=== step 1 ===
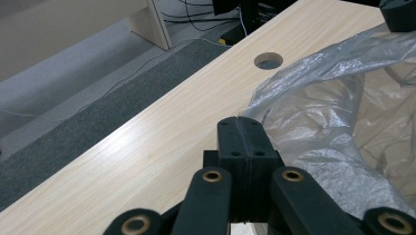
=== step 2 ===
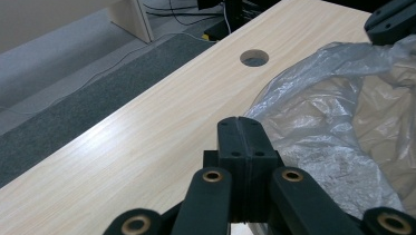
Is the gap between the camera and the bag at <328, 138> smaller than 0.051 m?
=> nope
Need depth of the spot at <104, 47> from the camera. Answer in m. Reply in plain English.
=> The camera is 1.74 m from the spot at <104, 47>.
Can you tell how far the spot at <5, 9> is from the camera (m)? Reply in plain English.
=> 1.13 m or so.
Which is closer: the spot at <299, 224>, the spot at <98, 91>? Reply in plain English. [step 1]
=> The spot at <299, 224> is closest.
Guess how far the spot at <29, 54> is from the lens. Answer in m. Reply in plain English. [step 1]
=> 1.26 m or so.
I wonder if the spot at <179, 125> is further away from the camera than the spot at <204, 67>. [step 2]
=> nope
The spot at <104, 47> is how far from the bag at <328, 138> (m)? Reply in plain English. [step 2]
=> Looks like 1.87 m.
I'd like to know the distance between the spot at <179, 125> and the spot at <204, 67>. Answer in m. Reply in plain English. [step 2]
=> 0.13 m
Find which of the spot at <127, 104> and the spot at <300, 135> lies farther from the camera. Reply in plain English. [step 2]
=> That's the spot at <127, 104>.
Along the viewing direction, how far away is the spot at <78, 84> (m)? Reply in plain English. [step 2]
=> Roughly 1.50 m.
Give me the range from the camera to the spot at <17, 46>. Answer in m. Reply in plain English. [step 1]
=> Its depth is about 1.20 m.
